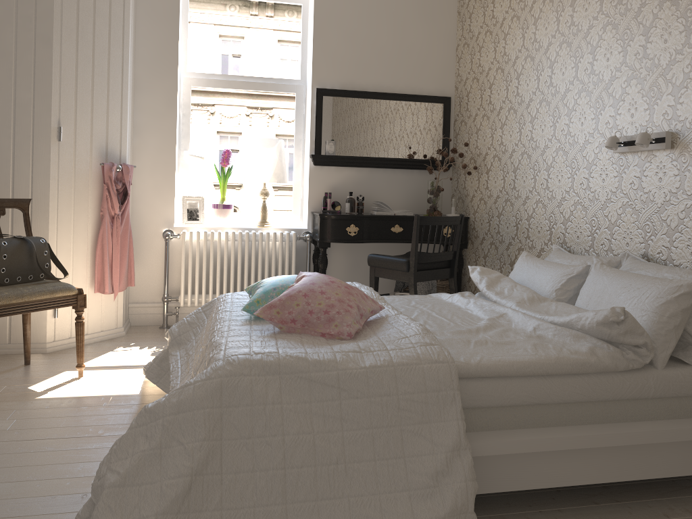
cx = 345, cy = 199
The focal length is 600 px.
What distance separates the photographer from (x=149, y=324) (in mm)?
4171

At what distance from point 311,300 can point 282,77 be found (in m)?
2.94

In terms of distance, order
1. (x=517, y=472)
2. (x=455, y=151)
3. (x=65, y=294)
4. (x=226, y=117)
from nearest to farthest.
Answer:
(x=517, y=472)
(x=65, y=294)
(x=455, y=151)
(x=226, y=117)

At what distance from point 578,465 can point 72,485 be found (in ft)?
5.29

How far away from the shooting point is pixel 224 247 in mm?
4285

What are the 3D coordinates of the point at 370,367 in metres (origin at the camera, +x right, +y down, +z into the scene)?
(0.07, 0.48, 1.69)

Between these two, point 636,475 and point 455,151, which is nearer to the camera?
point 636,475

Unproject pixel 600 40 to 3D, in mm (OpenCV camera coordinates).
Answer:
(1233, -771, 2889)

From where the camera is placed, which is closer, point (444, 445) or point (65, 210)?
point (444, 445)

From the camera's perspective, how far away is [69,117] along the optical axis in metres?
3.51

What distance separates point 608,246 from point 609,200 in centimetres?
22

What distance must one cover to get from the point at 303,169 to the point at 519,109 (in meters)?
1.76

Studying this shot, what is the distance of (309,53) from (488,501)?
344 cm

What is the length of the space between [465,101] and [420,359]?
3.04 m

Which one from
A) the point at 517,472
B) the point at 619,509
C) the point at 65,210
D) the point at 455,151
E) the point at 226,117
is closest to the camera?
the point at 517,472

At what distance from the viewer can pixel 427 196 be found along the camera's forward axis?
172 inches

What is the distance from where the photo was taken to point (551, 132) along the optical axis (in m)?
3.29

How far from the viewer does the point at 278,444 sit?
5.15 ft

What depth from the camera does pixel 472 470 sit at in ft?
5.34

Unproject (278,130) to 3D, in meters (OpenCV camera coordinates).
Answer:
(-0.52, -0.53, 4.60)

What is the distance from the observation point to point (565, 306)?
234cm

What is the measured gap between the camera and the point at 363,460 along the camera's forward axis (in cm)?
160
